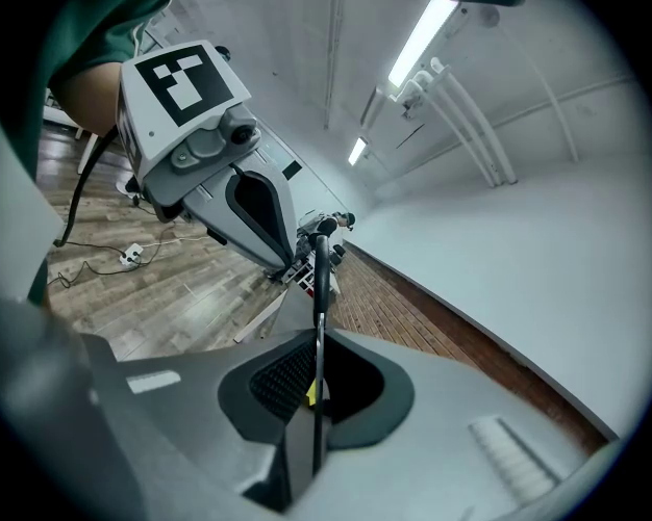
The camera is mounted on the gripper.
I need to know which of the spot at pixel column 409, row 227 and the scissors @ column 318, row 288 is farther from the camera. Looks like the spot at pixel column 409, row 227.
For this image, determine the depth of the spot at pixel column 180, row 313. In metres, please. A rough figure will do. It's roughly 0.89 m from the lens.
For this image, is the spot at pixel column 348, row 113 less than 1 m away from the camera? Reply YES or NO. NO
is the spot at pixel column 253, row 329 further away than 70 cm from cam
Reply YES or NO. YES
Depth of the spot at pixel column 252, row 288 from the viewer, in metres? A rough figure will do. Approximately 1.90 m.
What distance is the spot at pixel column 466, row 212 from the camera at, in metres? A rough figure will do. Close to 1.23 m.
